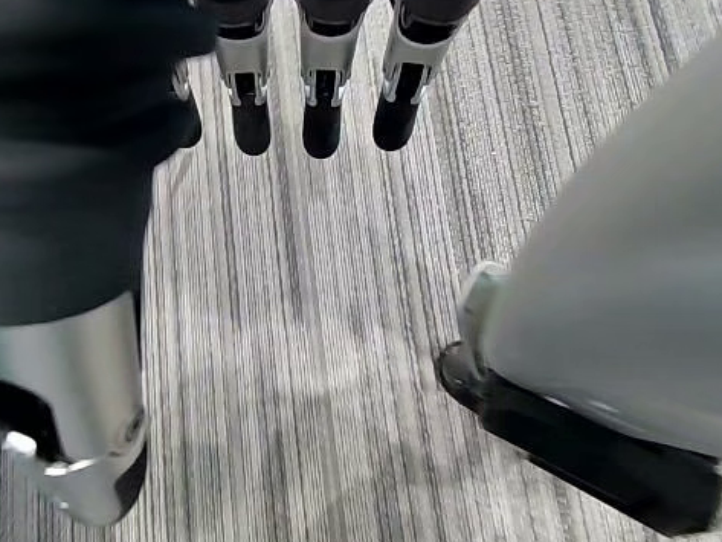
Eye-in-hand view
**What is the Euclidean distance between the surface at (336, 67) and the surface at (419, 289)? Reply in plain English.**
37.2 cm or so.

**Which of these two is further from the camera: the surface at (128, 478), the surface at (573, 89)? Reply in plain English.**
The surface at (573, 89).

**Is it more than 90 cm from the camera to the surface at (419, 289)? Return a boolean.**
False

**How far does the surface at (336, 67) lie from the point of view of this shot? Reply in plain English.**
Its depth is about 15.3 cm.

